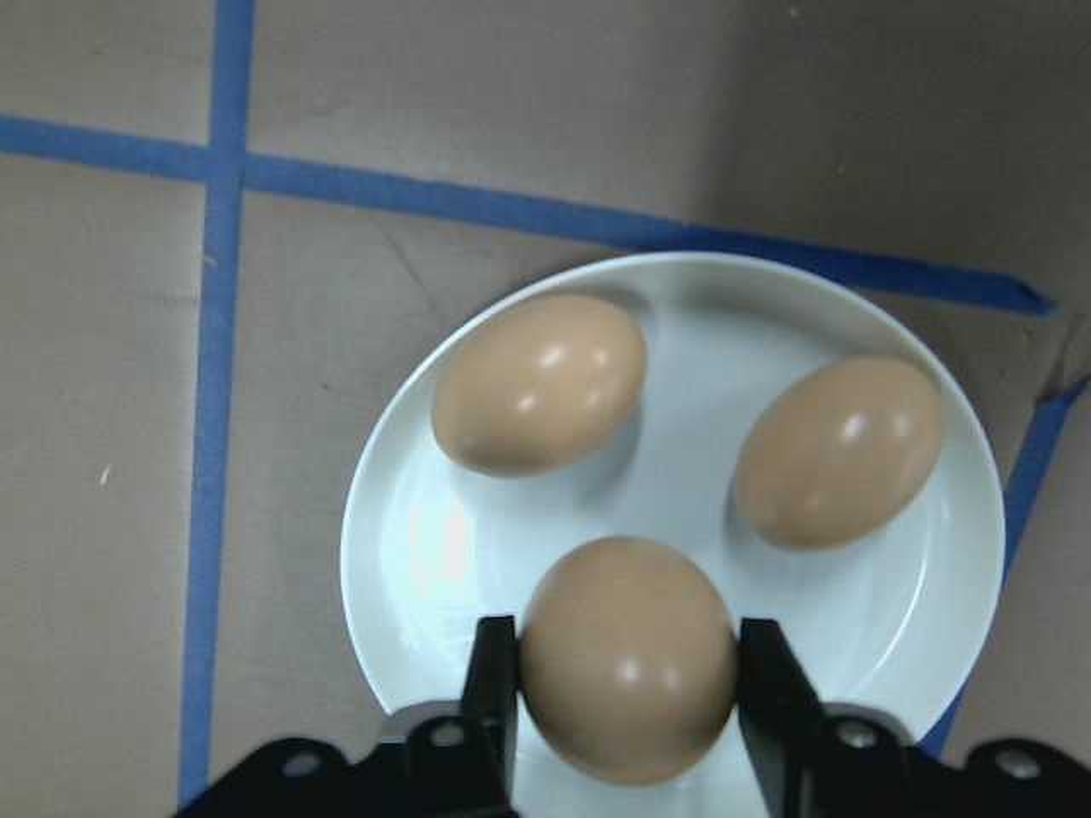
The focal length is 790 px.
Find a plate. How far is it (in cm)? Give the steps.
Position in the image: (409, 563)
Edges: (355, 473), (1000, 504)
Apparent size = √((1000 - 355)² + (504 - 473)²) = 646 px
True size ≈ 17.3 cm
Depth = focal length × true size / apparent size = 790 × 17.3 / 646 = 21.2 cm
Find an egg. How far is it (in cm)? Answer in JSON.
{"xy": [628, 655], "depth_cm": 13.5}
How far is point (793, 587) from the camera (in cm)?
23.5
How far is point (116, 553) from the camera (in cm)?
24.0
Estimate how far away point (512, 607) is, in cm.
23.8
